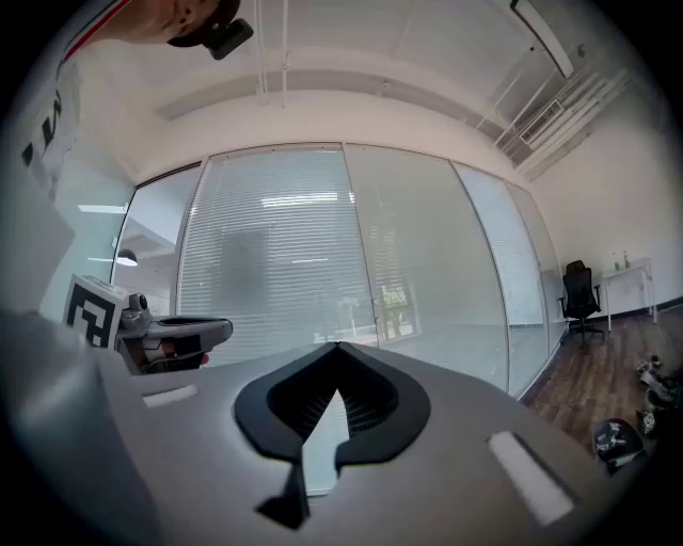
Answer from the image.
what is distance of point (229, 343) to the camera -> Maybe 34.7 centimetres.
